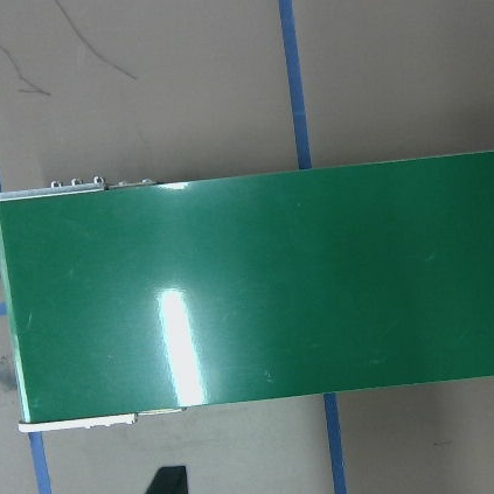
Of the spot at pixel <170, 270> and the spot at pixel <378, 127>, the spot at pixel <378, 127> is lower.
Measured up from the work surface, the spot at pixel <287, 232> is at 7cm.
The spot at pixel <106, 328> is 7cm above the work surface.
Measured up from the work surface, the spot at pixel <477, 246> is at 7cm.
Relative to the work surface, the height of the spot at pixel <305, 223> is 7cm.
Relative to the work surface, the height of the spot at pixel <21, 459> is 0cm.
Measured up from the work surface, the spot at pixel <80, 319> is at 7cm.
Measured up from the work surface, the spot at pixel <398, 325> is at 7cm.
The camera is 43cm above the work surface.
